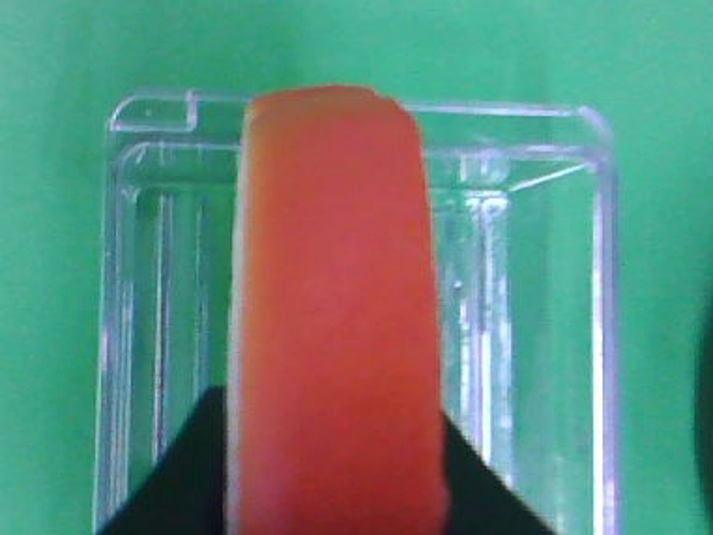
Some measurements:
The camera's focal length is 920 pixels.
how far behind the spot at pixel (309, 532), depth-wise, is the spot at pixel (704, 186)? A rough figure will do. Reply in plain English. Around 24 centimetres deeper.
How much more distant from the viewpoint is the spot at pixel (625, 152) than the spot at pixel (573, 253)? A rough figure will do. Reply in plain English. 5 centimetres.
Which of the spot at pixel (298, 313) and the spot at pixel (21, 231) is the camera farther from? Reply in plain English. Farther: the spot at pixel (21, 231)
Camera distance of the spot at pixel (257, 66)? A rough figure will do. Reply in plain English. About 27 centimetres from the camera.
